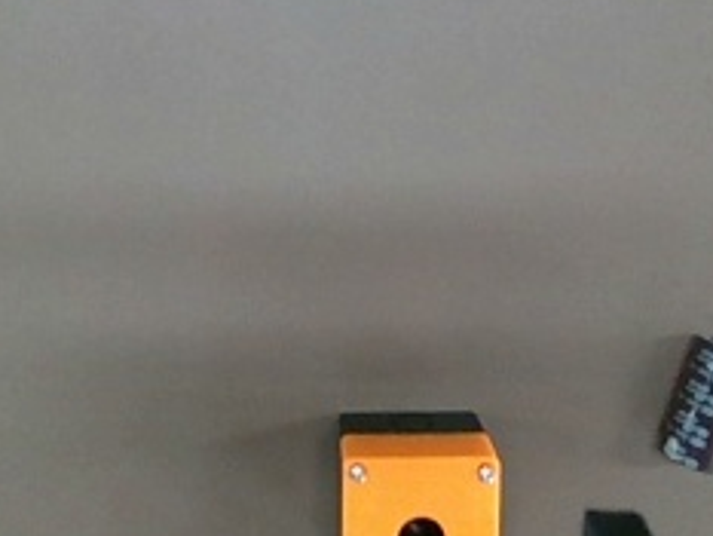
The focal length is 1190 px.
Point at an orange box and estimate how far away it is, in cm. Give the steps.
Location: (420, 470)
Edge pixels: (344, 517), (500, 517)
Span in pixels = 500 - 344 = 156 px
True span ~ 7.1 cm
Depth = focal length * true span / span in pixels = 1190 * 7.1 / 156 = 54.2 cm
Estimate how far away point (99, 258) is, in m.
0.587
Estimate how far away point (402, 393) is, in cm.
59.6
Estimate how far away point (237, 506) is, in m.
0.600
